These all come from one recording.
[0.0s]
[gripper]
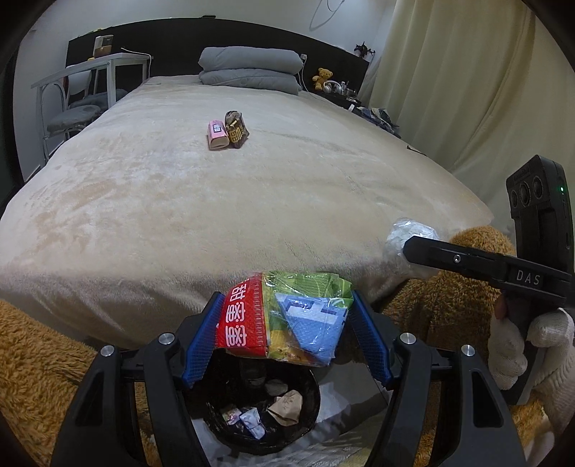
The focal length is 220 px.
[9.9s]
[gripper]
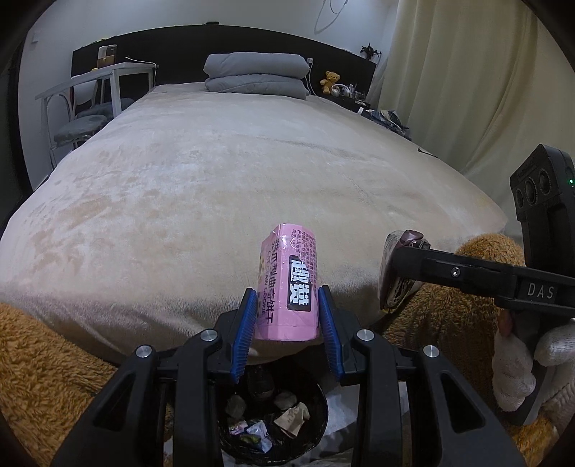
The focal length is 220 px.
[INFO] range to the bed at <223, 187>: 28 cm
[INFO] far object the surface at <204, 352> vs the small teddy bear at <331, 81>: the small teddy bear at <331, 81>
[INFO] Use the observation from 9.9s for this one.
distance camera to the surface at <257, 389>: 43 cm
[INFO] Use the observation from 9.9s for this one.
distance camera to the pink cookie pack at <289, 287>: 11 cm
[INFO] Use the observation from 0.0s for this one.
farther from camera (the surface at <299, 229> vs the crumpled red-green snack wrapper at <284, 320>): the surface at <299, 229>
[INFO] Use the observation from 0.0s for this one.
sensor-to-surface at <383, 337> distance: 8 cm
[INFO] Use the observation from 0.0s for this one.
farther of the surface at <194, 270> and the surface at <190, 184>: the surface at <190, 184>
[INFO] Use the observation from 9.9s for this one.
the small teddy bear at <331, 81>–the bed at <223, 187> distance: 214 cm
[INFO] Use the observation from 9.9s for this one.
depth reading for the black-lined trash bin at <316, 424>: 35 cm
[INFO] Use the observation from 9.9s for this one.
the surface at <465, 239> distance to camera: 36 cm
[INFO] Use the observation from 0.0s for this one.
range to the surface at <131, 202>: 20 cm
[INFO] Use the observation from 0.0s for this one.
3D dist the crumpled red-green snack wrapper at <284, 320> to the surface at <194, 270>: 12 cm
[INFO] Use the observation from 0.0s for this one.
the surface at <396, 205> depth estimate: 38 cm
